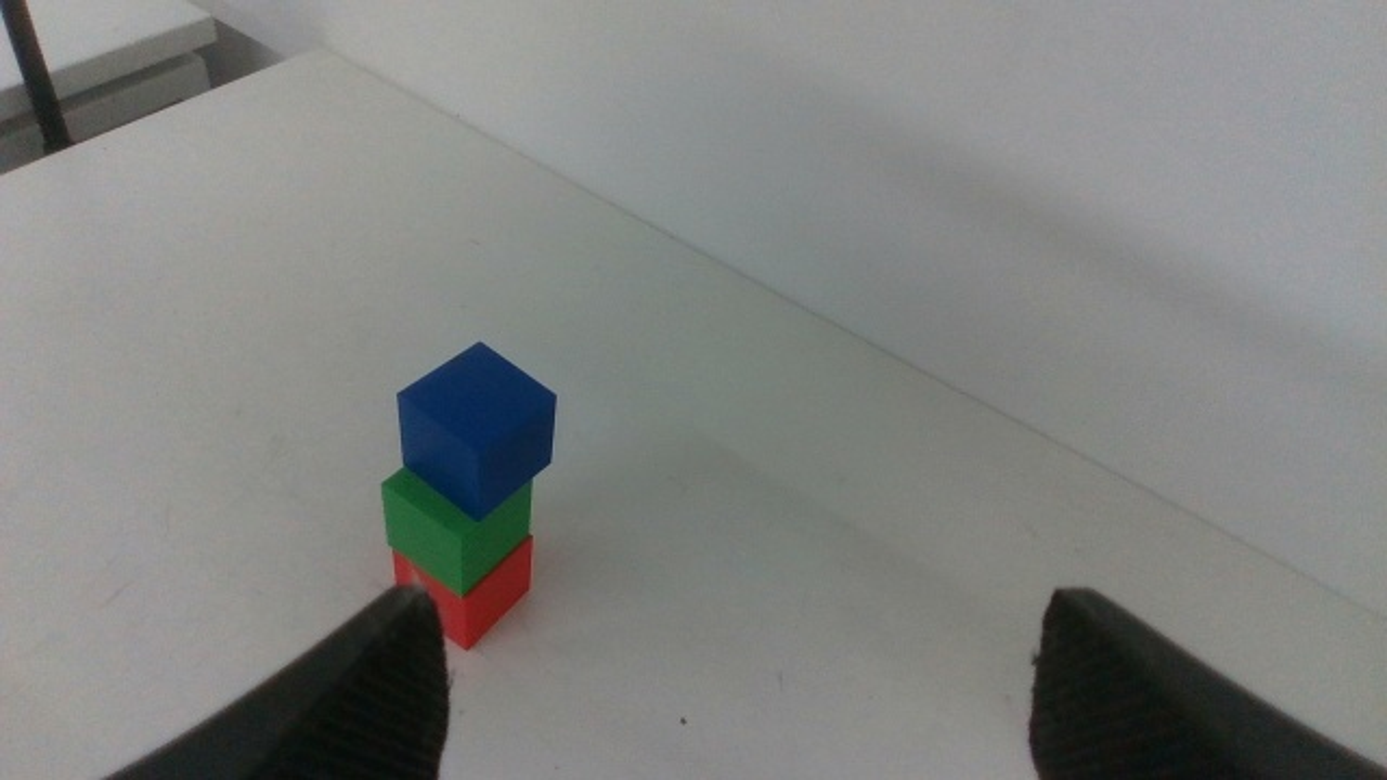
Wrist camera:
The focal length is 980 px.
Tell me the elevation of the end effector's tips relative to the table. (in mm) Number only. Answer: 367
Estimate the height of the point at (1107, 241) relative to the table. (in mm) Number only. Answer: 159
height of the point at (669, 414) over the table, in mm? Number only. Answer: 0
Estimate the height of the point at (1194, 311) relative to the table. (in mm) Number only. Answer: 141
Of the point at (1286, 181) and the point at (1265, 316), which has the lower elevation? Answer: point at (1265, 316)
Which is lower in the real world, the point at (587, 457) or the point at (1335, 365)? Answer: point at (587, 457)
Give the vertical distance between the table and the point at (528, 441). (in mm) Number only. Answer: 128
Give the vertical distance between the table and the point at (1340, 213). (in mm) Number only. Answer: 231
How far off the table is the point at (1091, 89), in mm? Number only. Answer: 239
